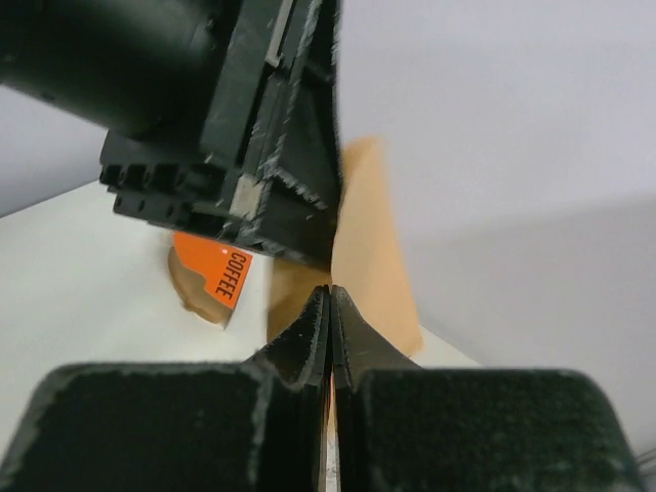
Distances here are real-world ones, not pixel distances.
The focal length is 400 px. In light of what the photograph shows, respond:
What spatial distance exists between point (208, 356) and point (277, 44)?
51.1cm

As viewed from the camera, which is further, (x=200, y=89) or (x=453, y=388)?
(x=200, y=89)

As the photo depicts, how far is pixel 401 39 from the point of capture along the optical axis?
62.0 cm

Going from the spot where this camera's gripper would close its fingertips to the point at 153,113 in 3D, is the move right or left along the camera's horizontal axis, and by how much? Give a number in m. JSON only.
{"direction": "left", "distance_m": 0.045}

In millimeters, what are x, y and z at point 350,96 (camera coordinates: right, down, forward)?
(30, -260, 684)

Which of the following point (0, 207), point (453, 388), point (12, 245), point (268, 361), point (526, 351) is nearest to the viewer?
point (453, 388)

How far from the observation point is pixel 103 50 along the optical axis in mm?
89

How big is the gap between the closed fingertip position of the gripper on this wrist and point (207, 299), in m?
0.454

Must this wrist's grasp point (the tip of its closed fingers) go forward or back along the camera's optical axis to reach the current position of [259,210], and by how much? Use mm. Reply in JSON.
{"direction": "back", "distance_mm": 25}

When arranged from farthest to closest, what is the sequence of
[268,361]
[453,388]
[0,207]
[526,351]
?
[526,351]
[0,207]
[268,361]
[453,388]

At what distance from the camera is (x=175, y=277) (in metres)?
0.594

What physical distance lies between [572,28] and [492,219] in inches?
11.81

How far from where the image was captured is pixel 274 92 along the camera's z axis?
11.2cm

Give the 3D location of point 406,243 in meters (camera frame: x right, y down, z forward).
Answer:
(0.142, -0.010, 0.774)

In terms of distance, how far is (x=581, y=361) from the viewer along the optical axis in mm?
759

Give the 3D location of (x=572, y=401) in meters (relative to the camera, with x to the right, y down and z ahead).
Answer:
(0.019, 0.012, 0.032)

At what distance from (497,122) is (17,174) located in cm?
73.2

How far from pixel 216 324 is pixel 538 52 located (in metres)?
0.609

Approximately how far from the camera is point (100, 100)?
0.097m

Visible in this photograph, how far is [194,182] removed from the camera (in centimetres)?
9.8

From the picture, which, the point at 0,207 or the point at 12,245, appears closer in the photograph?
the point at 12,245

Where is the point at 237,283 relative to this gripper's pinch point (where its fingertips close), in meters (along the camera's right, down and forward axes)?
(-0.139, 0.035, 0.444)

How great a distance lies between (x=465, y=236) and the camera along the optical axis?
28.62 inches

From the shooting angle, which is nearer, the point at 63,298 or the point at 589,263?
the point at 63,298

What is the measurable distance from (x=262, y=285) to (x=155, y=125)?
1.973 ft

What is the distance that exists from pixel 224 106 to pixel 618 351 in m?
0.864

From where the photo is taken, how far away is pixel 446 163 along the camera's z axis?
68.1 cm
